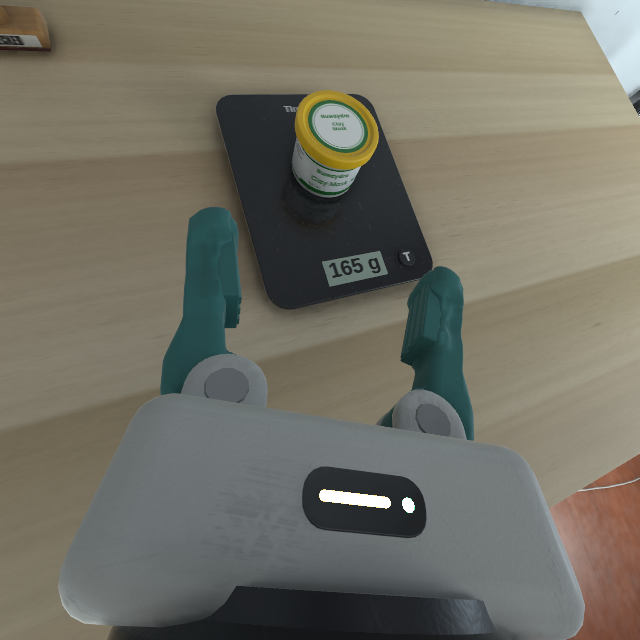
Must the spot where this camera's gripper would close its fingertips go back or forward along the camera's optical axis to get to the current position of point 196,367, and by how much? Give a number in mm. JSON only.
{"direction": "back", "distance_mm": 54}

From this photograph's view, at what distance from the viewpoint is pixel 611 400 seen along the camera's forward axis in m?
0.335

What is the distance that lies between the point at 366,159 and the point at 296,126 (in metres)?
0.061

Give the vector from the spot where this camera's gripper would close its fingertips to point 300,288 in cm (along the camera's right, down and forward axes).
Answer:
(-2.1, -0.3, 13.5)

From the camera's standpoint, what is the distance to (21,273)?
0.223 metres

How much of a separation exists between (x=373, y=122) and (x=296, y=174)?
78mm

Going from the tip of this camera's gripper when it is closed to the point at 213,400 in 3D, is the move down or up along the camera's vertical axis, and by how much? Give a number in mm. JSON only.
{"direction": "down", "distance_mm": 38}

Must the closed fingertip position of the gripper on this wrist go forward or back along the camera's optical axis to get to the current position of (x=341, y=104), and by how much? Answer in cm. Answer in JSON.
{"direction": "forward", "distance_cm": 12.8}

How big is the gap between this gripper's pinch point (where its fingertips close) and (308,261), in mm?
146

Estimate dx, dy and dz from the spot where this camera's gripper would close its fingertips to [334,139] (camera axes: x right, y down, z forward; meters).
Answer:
(0.007, -0.120, 0.117)

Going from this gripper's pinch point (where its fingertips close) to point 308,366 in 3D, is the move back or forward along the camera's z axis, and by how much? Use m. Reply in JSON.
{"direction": "forward", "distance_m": 0.139}

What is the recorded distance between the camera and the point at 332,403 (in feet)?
0.843

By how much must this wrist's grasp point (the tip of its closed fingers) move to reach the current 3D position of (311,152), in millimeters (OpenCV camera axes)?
(-11, -107, 113)

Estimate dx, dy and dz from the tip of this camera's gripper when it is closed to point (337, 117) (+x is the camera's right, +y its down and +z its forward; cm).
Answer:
(1.0, -14.2, 12.3)

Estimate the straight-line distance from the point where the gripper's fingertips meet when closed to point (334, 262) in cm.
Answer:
15.1

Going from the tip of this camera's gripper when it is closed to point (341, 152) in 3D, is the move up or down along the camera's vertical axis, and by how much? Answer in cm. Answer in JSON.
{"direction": "up", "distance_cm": 10.9}

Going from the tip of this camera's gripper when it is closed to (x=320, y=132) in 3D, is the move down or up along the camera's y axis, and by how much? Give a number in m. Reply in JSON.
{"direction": "up", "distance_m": 0.124}

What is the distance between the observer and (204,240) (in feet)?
0.311

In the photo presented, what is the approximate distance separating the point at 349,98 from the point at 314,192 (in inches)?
3.09

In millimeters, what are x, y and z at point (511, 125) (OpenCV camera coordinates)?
(262, -266, 407)
